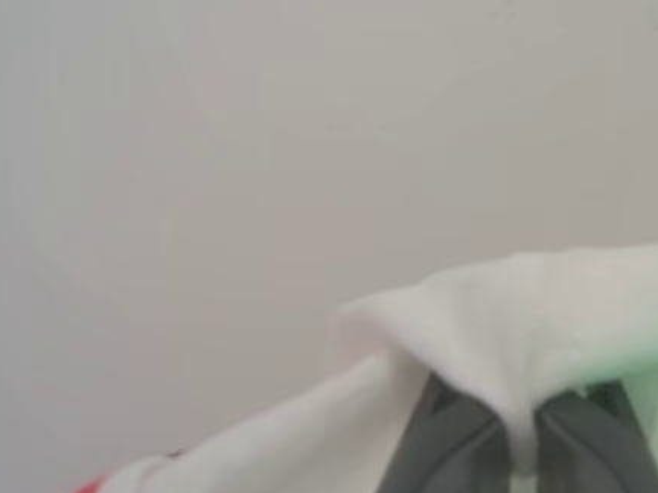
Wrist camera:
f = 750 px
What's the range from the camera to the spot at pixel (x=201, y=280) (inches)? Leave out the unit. 16.7
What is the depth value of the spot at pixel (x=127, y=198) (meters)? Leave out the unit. 0.427
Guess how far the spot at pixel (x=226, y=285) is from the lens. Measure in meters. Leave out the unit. 0.423
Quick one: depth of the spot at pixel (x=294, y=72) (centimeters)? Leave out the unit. 39.8
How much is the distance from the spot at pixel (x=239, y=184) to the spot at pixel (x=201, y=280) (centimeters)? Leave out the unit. 5.4
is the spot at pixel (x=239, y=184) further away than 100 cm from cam No
